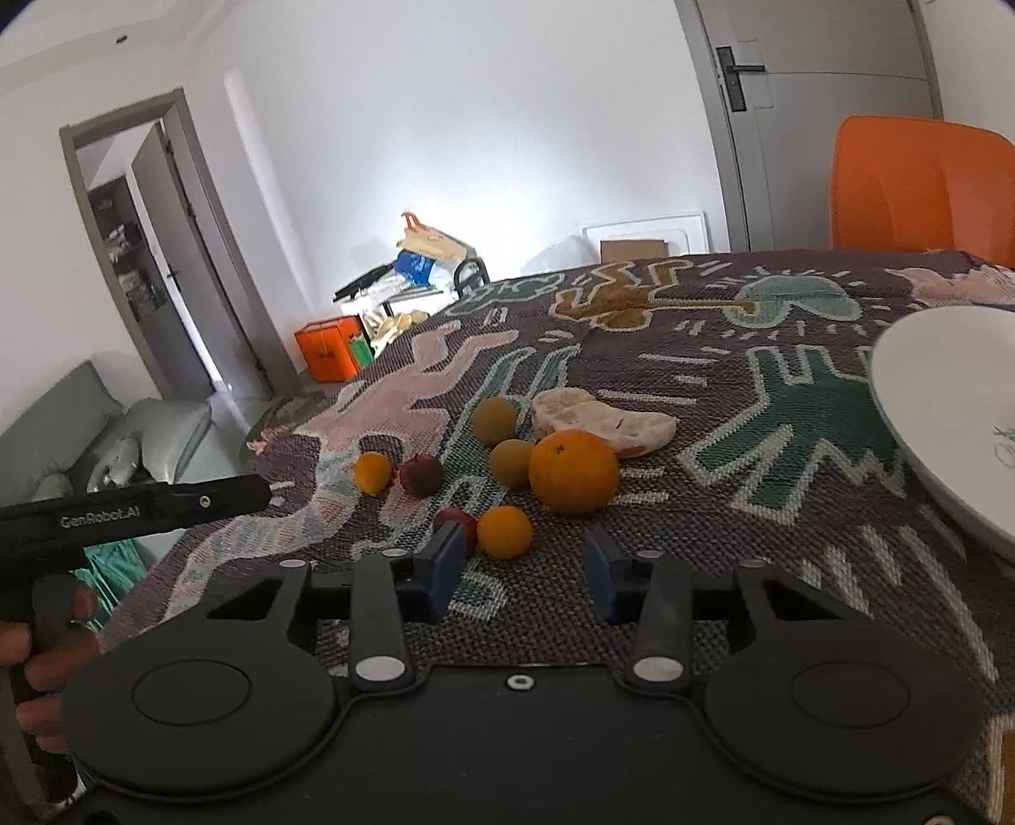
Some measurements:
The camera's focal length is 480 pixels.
[request] For the part of the white plate seen at column 914, row 370 to be deleted by the crop, which half of the frame should be trimmed off, left or right?
[reply] right
[request] Panning which way, left or right, would be sensible if you want the white plate seen at column 914, row 370 centred in the shot?
[reply] right
